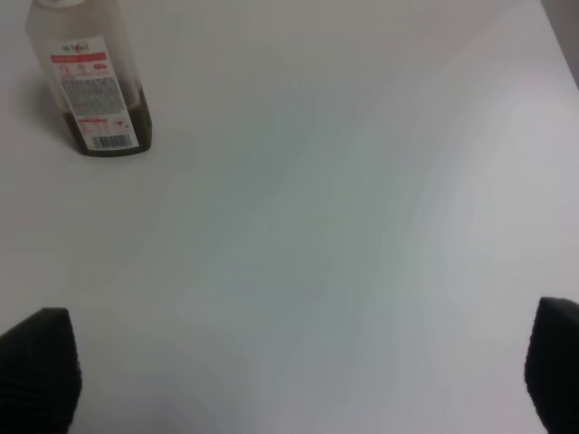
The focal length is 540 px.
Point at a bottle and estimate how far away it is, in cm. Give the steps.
Pixel: (77, 36)
Endpoints: (50, 87), (134, 62)
Span in the image = sqrt((134 - 50)^2 + (87 - 62)^2) = 88 px
True span ≈ 6.2 cm
Distance = focal length * true span / span in the image = 540 * 6.2 / 88 = 38.0 cm
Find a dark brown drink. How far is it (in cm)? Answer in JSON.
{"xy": [139, 113], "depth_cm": 42.7}
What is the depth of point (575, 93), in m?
0.511
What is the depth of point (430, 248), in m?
0.401
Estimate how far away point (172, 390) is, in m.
0.334
